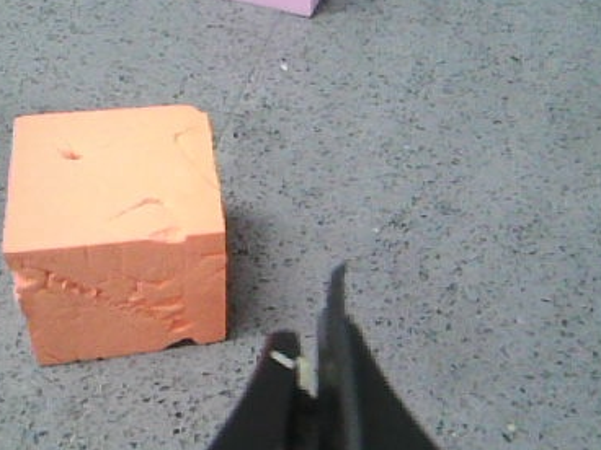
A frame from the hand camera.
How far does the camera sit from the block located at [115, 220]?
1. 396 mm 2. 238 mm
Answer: 2
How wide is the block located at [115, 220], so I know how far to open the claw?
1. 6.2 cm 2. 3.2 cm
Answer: 1
